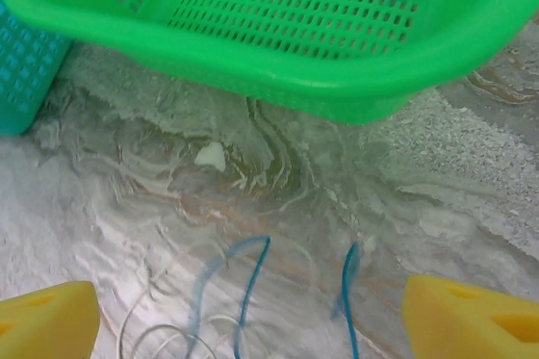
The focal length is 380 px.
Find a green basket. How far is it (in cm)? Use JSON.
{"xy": [213, 4], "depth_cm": 27.9}
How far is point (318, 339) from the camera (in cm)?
17.8
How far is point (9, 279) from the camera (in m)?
0.240
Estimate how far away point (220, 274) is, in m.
0.203
